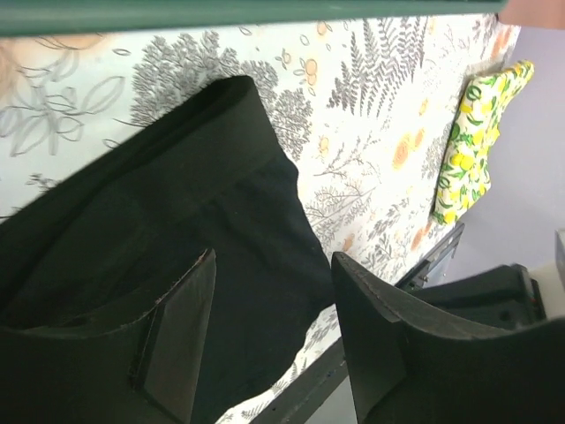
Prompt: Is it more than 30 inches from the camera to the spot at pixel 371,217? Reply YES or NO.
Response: NO

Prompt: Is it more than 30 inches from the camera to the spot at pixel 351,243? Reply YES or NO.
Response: NO

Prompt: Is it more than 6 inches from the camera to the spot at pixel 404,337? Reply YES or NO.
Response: NO

